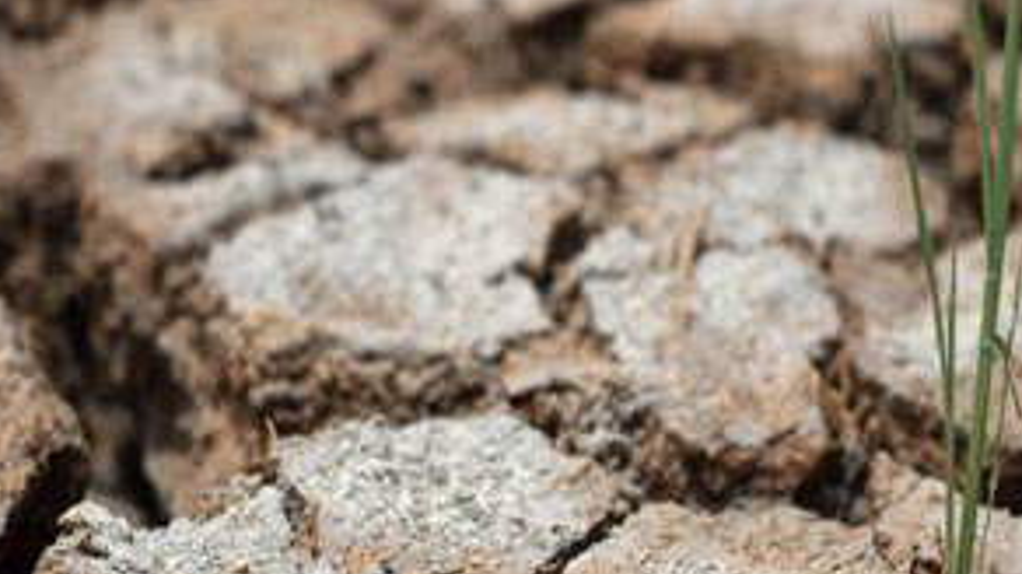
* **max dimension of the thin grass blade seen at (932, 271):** 73 mm
